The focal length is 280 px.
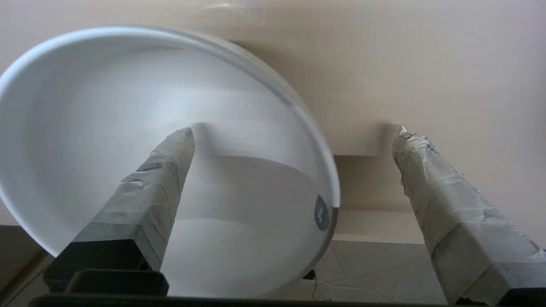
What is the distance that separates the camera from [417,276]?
5.192ft

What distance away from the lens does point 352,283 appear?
1642 millimetres

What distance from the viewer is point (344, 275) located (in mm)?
1606

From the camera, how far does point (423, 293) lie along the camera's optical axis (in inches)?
65.38

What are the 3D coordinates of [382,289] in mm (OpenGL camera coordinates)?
(654, -824, -1665)

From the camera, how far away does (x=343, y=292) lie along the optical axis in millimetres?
1677

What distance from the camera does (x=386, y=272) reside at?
5.161 feet

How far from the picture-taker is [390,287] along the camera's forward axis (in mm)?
1650

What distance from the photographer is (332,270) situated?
1594mm

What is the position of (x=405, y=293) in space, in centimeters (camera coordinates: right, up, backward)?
(80.0, -86.1, -167.8)
